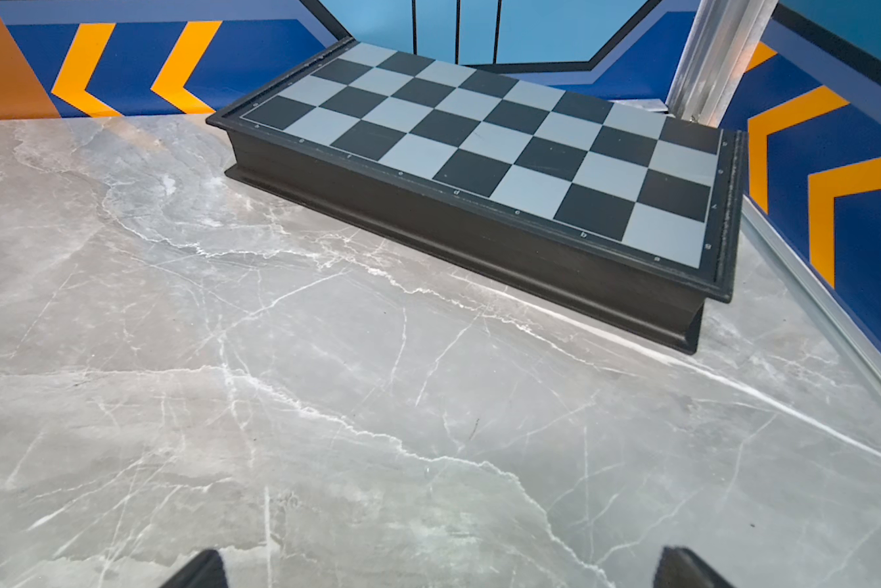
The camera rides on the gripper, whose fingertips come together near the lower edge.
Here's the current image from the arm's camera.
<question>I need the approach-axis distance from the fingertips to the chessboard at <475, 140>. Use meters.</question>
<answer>0.232 meters</answer>
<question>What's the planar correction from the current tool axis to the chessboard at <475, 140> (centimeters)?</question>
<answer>right 1.7 centimeters, up 5.8 centimeters</answer>
